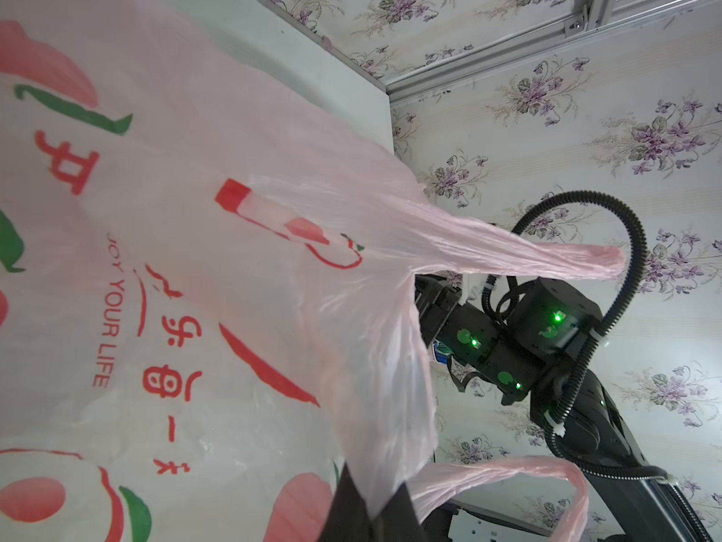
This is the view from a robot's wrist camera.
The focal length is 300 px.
In the real scene, pixel (x=489, y=25) and pixel (x=490, y=55) are separated by 7.4 cm, point to point.
The distance separating pixel (x=401, y=520) and pixel (x=647, y=99) is roughly 75.6 cm.
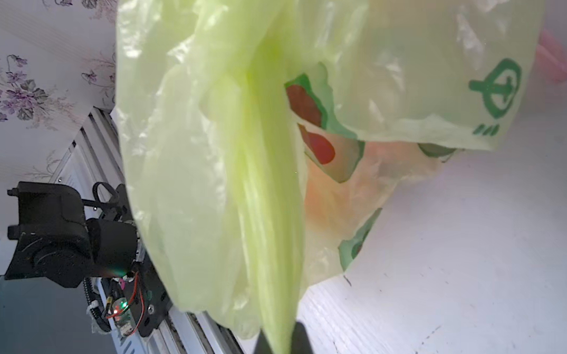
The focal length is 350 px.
In the real scene, pixel (x=186, y=127) and pixel (x=528, y=255) are separated by 24.4 cm, point to point.
The distance separating pixel (x=443, y=337) and pixel (x=559, y=183) is roughly 12.3 cm.
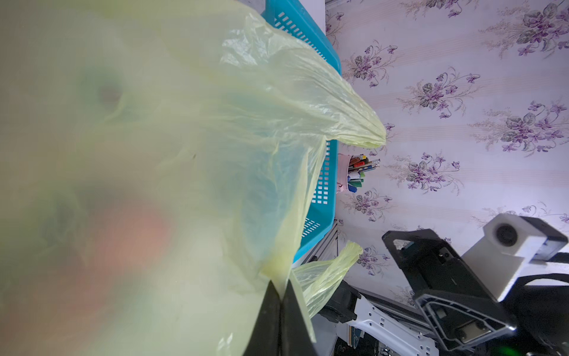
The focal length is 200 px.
In the real scene, pixel (x=461, y=187) and pixel (x=426, y=35) are separated by 42.0 cm, point to point.
The distance separating pixel (x=492, y=133) and pixel (x=461, y=117) is roughly 7.8 cm.
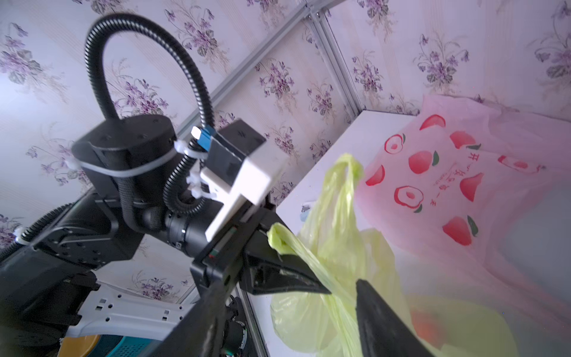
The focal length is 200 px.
In the real scene, pixel (x=158, y=258) and pixel (x=452, y=96) are separated by 98.2 cm, point to point.
The distance separating pixel (x=401, y=238) and pixel (x=335, y=24) is roughly 61.0 cm.
